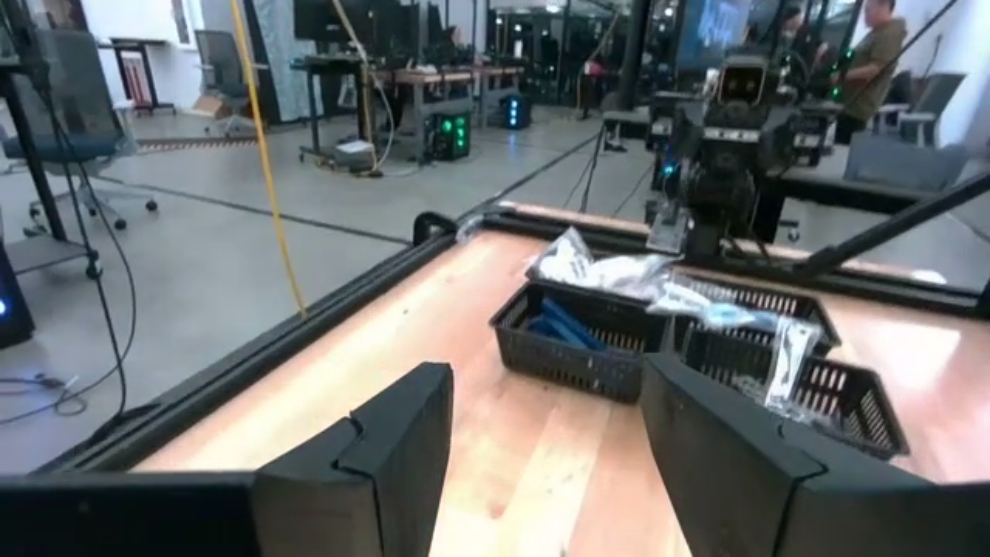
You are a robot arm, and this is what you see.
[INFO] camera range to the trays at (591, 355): 42.9 cm
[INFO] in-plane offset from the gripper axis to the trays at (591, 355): 6.8 cm right and 14.9 cm down
